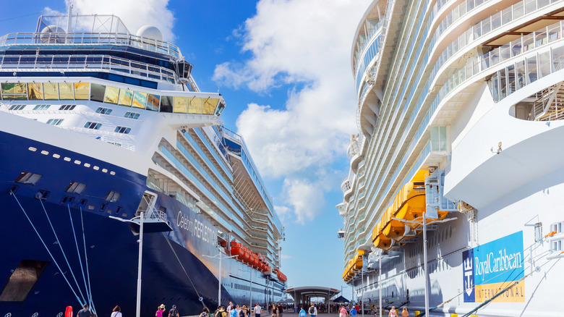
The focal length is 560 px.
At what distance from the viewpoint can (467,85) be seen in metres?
20.4

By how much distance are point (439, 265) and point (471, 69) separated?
43.0 feet

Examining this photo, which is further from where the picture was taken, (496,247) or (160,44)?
(160,44)

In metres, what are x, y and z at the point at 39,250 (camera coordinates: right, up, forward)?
(-8.60, -3.24, 19.80)

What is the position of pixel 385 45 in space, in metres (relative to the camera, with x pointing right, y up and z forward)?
(6.85, 7.48, 36.91)

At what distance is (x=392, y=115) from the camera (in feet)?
124

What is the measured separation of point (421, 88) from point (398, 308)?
875 inches

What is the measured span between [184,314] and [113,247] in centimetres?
958

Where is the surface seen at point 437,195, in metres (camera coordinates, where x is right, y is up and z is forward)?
(7.13, -1.71, 25.67)

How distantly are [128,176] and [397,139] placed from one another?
18572mm

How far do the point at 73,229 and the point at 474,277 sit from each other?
51.9 feet

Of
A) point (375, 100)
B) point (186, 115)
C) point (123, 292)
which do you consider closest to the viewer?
point (123, 292)

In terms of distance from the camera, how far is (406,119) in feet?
107

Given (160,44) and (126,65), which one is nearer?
(126,65)

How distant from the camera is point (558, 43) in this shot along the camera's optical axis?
56.0 ft

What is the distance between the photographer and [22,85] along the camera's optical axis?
28.5 meters

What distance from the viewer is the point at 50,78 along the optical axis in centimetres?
2858

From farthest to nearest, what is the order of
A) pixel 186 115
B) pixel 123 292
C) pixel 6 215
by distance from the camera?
pixel 186 115
pixel 123 292
pixel 6 215

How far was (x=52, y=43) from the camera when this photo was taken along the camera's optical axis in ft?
122

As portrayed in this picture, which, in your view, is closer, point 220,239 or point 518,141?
point 518,141

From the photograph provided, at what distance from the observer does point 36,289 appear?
65.0 feet

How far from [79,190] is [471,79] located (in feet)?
49.4

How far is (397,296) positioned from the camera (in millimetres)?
47875
